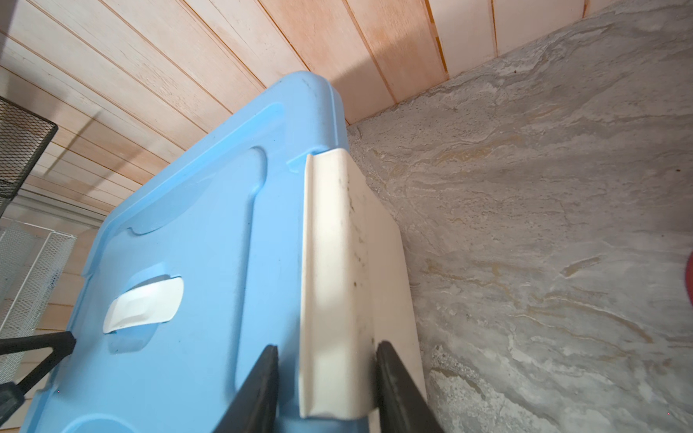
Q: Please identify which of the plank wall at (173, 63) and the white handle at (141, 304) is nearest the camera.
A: white handle
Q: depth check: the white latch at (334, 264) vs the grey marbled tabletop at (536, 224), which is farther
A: grey marbled tabletop
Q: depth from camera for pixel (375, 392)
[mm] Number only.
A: 86
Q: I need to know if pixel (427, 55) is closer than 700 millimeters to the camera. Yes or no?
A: Yes
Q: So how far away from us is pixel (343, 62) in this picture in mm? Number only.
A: 303
